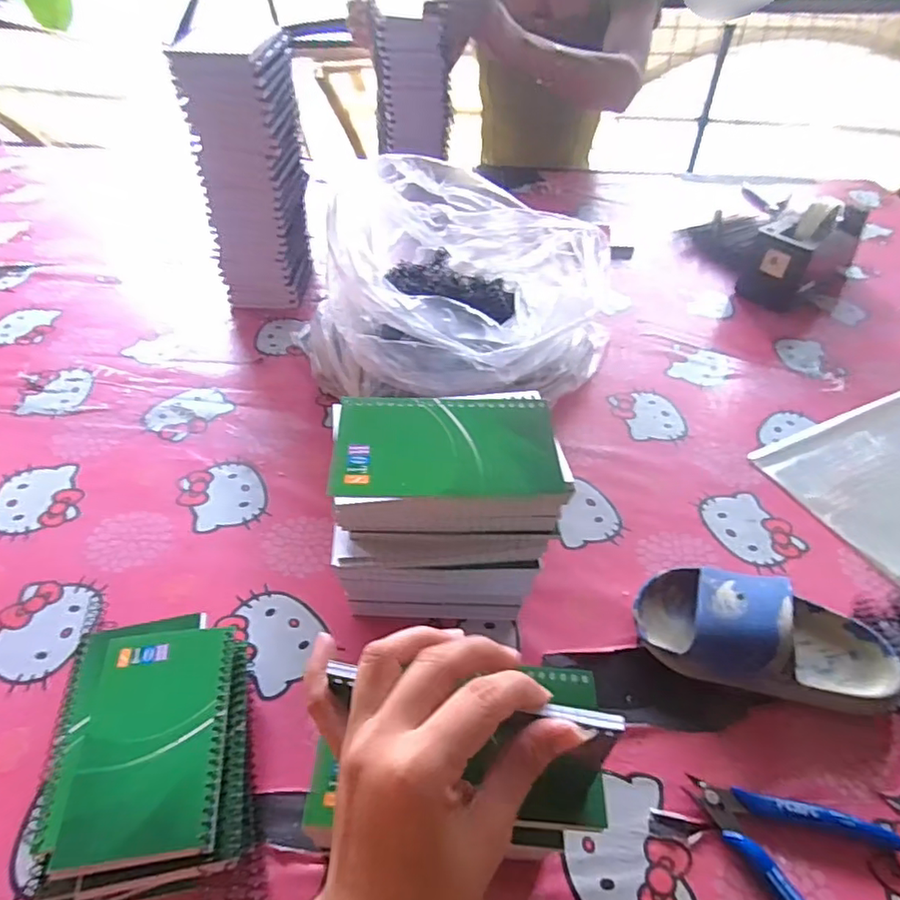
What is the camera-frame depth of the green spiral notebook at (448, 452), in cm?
34.5
